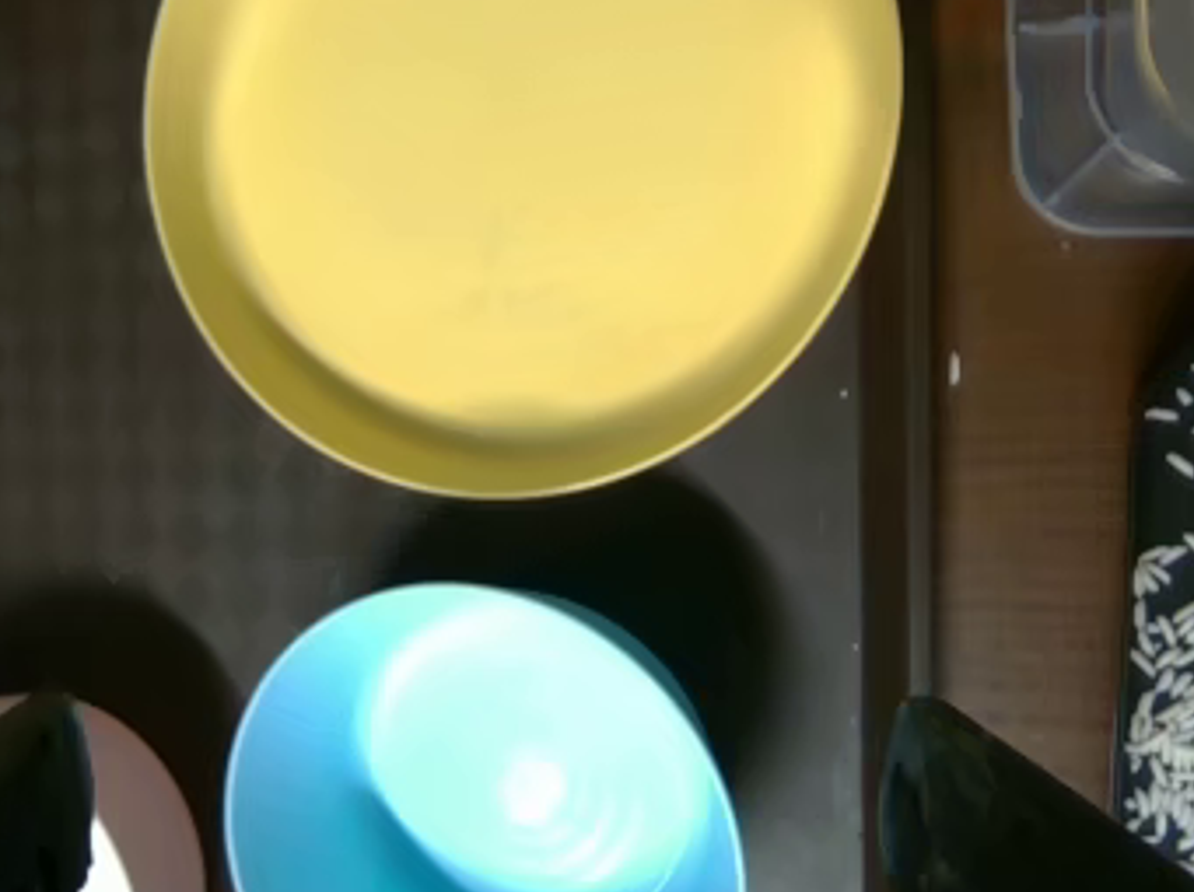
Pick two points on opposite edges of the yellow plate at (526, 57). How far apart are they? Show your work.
Real size ~ 18.2 cm
Edge pixels: (148, 125), (894, 125)
Size in the image = 894 - 148 = 746 px
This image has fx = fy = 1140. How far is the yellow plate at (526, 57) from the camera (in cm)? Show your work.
Distance = focal length * real size / size in the image = 1140 * 18.2 / 746 = 27.8 cm
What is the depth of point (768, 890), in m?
0.268
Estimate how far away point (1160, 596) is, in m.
0.239
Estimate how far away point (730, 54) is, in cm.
26.0
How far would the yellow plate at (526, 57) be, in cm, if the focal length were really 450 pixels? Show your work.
Distance = focal length * real size / size in the image = 450 * 18.2 / 746 = 11.0 cm
